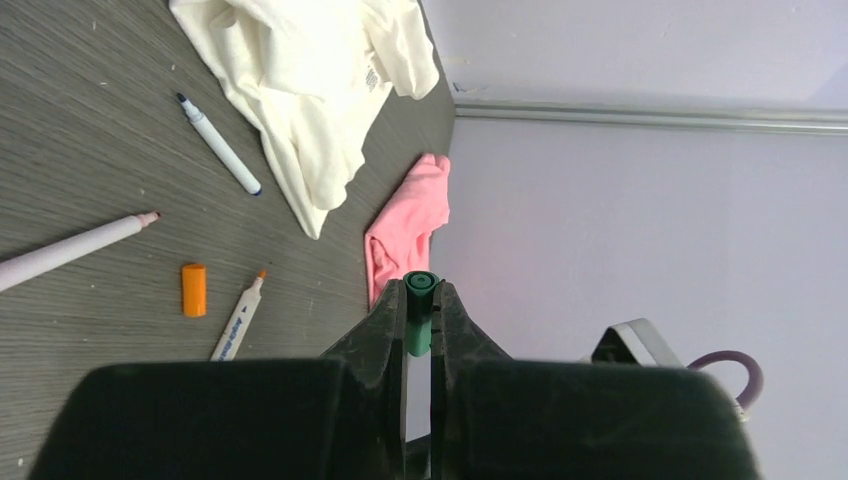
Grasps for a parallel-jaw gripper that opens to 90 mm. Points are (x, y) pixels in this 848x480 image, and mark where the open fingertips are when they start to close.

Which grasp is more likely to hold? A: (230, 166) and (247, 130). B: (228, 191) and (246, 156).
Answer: B

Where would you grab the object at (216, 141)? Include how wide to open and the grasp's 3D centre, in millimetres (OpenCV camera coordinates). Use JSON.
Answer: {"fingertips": [[207, 168], [230, 133]], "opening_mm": 30, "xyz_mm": [-129, -58, 271]}

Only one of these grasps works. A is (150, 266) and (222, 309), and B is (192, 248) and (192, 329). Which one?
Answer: B

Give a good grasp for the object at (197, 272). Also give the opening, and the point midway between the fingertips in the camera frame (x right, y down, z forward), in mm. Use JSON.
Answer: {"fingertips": [[189, 329], [190, 249]], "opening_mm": 50, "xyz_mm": [-142, 29, 261]}

